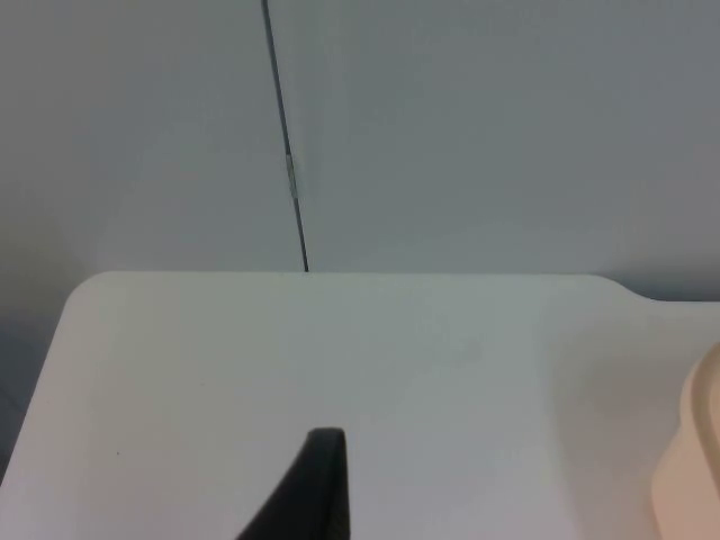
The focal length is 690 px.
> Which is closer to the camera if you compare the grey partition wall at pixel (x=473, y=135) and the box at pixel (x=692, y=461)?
the box
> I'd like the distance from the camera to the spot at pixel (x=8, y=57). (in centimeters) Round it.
47 centimeters
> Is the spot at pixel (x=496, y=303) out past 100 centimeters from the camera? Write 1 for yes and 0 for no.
0
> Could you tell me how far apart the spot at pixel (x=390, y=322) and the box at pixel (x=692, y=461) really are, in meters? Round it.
0.27 meters
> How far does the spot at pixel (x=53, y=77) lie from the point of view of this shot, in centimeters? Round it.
49 centimeters
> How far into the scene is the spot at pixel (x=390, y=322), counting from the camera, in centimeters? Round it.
61 centimeters
